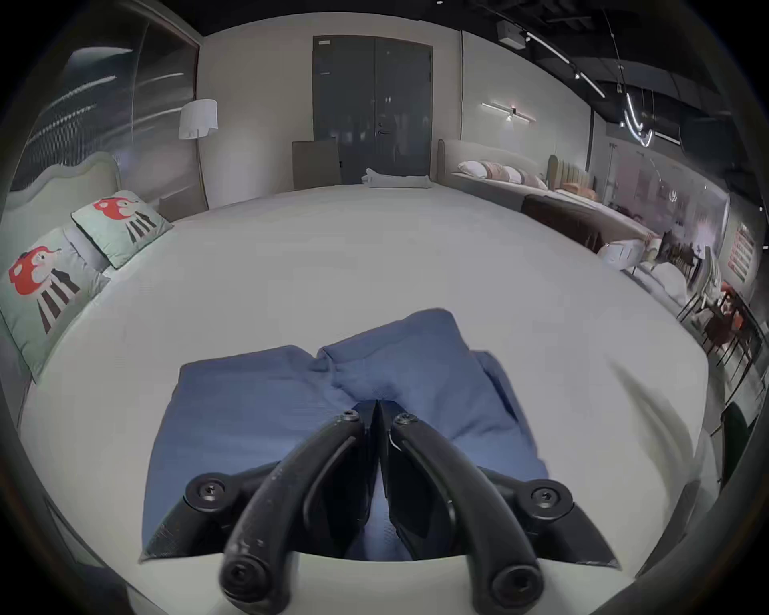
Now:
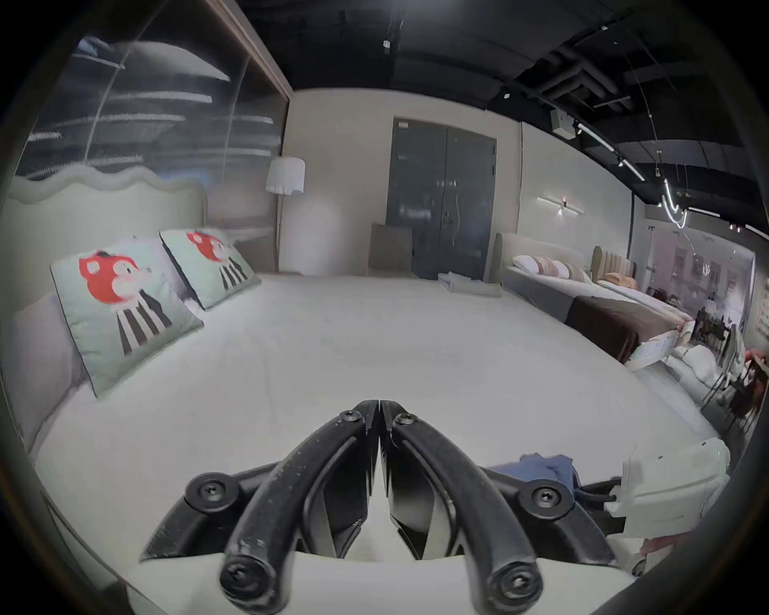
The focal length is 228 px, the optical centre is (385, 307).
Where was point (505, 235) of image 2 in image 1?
[448, 141]
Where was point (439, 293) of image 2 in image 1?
[354, 190]
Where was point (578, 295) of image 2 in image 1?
[530, 194]
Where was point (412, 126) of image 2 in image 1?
[335, 42]
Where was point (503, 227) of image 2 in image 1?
[445, 133]
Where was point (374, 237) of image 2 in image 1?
[295, 155]
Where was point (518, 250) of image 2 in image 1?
[464, 156]
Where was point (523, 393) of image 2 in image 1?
[420, 260]
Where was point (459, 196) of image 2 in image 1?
[392, 105]
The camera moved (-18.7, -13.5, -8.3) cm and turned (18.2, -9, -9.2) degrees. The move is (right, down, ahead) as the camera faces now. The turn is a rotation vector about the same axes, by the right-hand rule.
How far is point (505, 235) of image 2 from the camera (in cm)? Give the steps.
Same point in image 1: (448, 141)
Lens distortion: too large to triangulate
Estimated depth ≈ 271.2 cm
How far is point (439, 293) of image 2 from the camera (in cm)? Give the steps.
Same point in image 1: (354, 190)
Lens distortion: too large to triangulate
Estimated depth ≈ 109.5 cm
